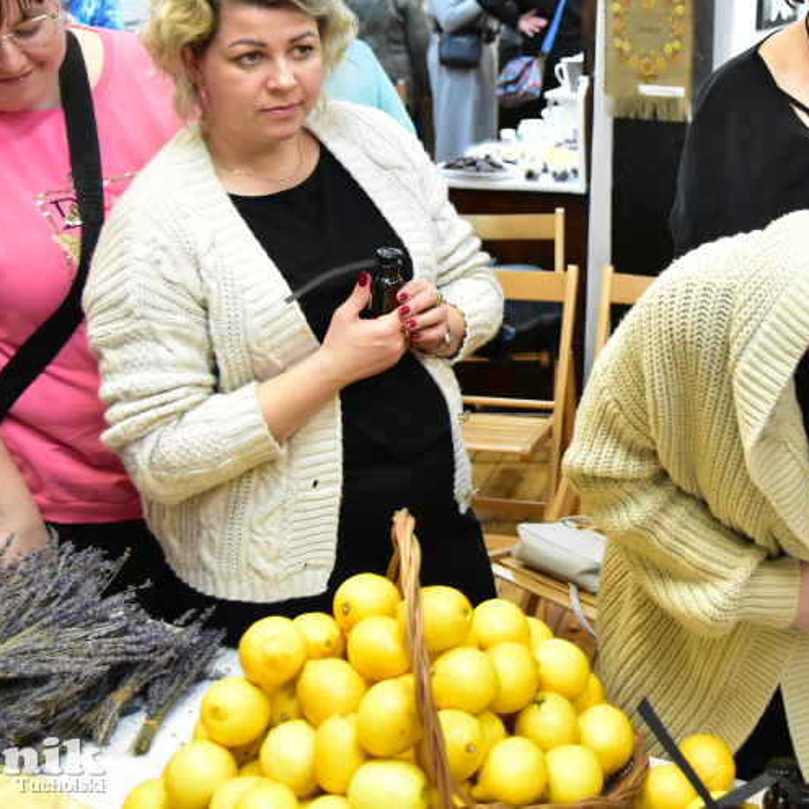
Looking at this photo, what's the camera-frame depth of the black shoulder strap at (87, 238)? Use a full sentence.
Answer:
In camera coordinates, the black shoulder strap at (87, 238) has a depth of 190.0 cm.
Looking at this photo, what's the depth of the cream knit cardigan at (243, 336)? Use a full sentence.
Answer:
In camera coordinates, the cream knit cardigan at (243, 336) has a depth of 177.7 cm.
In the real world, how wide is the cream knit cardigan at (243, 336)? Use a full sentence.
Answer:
The span of the cream knit cardigan at (243, 336) from edge to edge is 53.5 cm.
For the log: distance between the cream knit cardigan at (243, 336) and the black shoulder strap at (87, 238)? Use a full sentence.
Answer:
The distance from the cream knit cardigan at (243, 336) to the black shoulder strap at (87, 238) is 26.7 cm.
